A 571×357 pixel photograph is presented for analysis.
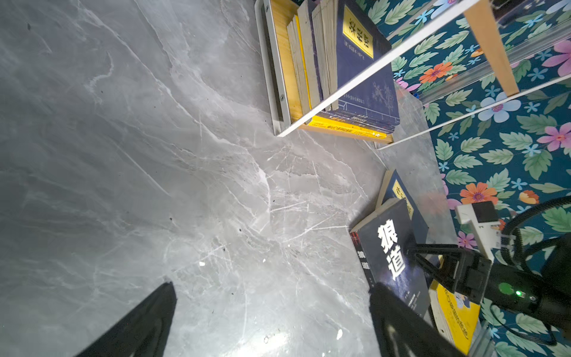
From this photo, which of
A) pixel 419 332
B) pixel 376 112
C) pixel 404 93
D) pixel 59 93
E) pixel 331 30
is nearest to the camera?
pixel 419 332

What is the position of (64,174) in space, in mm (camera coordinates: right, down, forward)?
(-157, -5, 149)

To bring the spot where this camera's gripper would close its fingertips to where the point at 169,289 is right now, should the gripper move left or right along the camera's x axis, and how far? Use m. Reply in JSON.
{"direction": "left", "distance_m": 0.046}

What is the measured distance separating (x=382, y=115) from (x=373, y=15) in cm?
29.6

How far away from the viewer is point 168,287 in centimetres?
9.0

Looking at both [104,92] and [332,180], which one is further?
[332,180]

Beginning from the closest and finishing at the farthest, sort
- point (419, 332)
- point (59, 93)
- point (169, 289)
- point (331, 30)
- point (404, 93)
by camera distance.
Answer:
point (419, 332), point (169, 289), point (59, 93), point (331, 30), point (404, 93)

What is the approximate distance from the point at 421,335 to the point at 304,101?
247mm

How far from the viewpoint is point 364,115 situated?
278mm

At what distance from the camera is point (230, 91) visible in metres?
0.252

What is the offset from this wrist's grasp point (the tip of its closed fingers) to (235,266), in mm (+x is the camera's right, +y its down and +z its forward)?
(-39, 31, 112)

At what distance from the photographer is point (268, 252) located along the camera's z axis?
0.231 m

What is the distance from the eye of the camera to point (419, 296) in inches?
15.08

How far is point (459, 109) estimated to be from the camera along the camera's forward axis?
704 mm

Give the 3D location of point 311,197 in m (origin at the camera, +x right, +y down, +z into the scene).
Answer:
(0.055, 0.023, 0.293)

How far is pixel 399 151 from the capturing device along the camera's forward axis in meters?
0.525

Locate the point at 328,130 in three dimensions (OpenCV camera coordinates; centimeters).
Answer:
(8.0, -6.9, 29.3)

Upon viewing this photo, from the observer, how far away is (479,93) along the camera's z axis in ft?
2.185

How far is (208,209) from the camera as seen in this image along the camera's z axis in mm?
204

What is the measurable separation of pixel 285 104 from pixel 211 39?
121mm

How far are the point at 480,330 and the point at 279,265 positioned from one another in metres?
0.775

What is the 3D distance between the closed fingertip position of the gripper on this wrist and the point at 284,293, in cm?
15.4

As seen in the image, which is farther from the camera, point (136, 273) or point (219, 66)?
point (219, 66)

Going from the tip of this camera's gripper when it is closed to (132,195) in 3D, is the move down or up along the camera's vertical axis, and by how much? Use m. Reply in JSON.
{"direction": "up", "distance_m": 0.039}

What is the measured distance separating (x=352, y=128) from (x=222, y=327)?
29.3 centimetres

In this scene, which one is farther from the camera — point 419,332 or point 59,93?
point 59,93

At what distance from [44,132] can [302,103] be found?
0.811 ft
